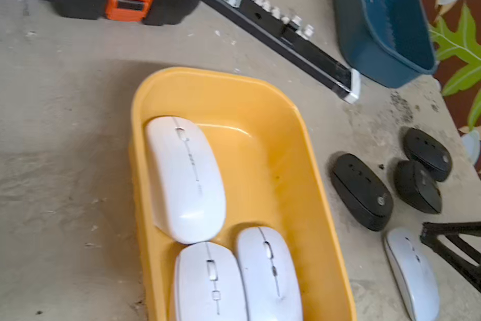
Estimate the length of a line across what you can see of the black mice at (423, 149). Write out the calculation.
Actual size ≈ 9.0 cm
Edge pixels: (405, 133), (450, 172)
Size in the image = √((450 - 405)² + (172 - 133)²) = 60 px
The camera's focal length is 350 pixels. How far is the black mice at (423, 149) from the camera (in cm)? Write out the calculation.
Distance from the camera = focal length × actual size / size in the image = 350 × 9.0 / 60 = 52.5 cm
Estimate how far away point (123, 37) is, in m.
0.338
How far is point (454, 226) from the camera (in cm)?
31.9
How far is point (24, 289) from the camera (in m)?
0.230
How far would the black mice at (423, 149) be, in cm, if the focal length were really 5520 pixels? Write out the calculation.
Distance from the camera = focal length × actual size / size in the image = 5520 × 9.0 / 60 = 828.0 cm
